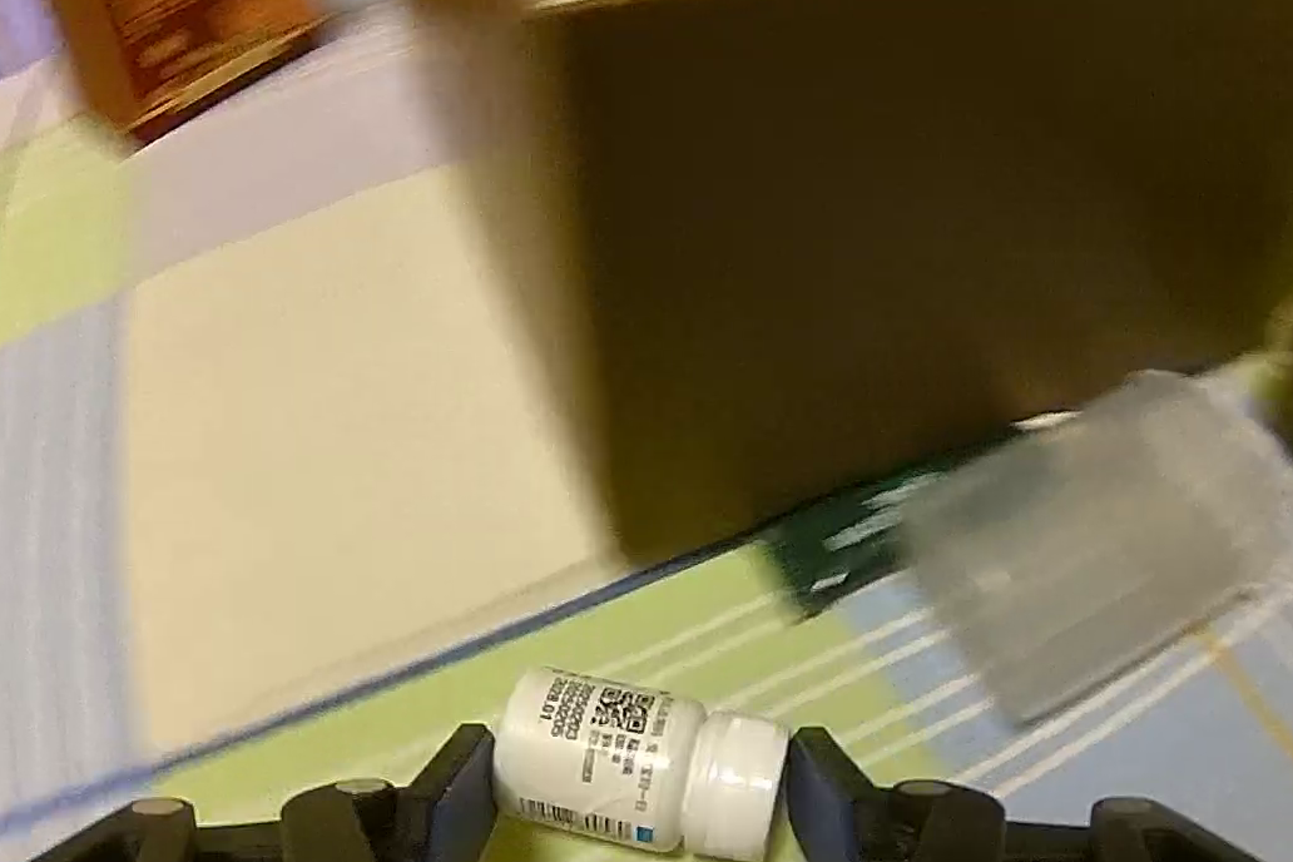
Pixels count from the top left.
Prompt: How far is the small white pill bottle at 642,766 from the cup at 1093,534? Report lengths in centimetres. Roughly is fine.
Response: Measured point to point, the small white pill bottle at 642,766 and the cup at 1093,534 are 10 centimetres apart.

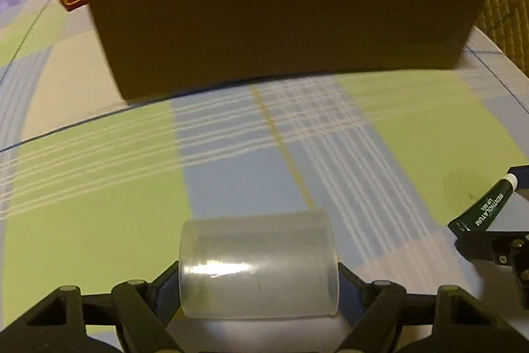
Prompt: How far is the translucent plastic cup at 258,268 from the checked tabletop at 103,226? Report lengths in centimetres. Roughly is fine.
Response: Measured point to point, the translucent plastic cup at 258,268 and the checked tabletop at 103,226 are 11 centimetres apart.

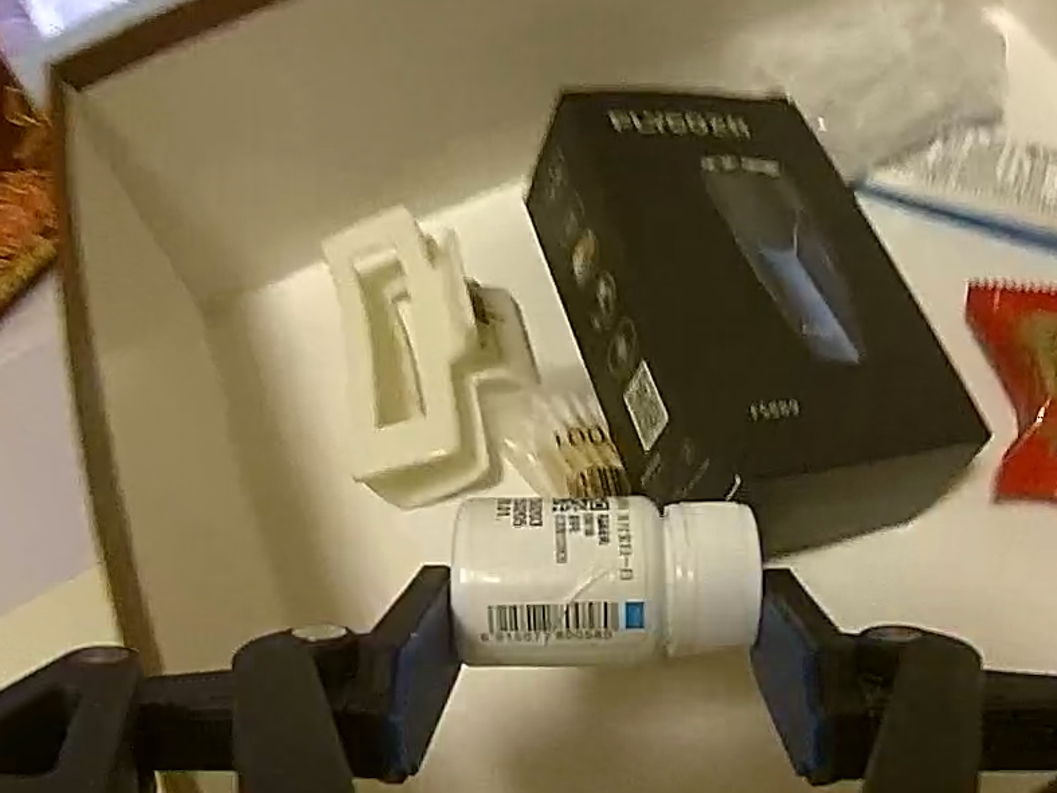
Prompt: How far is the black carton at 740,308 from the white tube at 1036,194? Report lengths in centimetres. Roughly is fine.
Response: Measured point to point, the black carton at 740,308 and the white tube at 1036,194 are 13 centimetres apart.

